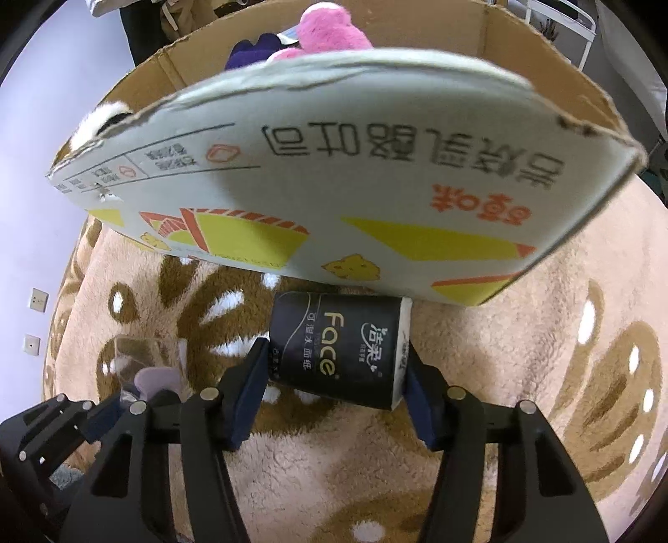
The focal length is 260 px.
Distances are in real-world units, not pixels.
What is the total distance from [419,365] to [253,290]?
10.2cm

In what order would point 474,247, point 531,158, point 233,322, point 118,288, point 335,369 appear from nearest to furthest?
point 531,158 < point 474,247 < point 335,369 < point 233,322 < point 118,288

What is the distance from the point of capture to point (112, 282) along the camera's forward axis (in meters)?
0.172

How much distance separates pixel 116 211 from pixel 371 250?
127 millimetres

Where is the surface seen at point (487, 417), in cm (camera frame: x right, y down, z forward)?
(5.1, 4.6, 6.5)

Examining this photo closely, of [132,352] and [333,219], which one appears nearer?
[333,219]

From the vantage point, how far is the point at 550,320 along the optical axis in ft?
0.357

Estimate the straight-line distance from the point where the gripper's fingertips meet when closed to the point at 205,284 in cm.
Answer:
9.4

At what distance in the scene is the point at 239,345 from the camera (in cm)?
14.2

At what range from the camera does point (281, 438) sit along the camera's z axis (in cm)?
12.2

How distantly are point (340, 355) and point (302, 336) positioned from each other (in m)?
0.020

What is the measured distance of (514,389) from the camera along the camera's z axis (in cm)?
10.6

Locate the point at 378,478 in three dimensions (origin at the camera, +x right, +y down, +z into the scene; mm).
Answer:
(25, 109, 107)

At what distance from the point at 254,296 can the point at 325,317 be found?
0.200 feet

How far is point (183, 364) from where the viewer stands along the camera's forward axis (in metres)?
0.143

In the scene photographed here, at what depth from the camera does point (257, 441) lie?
0.405 feet

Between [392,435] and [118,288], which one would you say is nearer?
[392,435]

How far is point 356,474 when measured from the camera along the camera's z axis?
110 millimetres

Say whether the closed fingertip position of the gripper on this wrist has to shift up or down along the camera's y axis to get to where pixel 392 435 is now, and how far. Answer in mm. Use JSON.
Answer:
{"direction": "down", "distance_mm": 45}

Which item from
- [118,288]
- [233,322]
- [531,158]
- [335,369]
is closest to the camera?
[531,158]

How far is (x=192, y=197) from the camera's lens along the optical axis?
0.230 feet

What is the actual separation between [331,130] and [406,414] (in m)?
0.129

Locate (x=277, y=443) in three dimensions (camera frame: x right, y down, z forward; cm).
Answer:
(-3.1, 9.3, 12.1)

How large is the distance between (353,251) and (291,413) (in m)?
0.095

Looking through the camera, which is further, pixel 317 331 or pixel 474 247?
pixel 317 331

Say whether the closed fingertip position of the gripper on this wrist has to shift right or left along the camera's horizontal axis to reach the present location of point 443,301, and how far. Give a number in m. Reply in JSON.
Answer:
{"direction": "right", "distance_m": 0.053}

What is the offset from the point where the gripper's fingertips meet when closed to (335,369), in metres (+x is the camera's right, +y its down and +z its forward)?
(0.000, 0.000, -0.031)
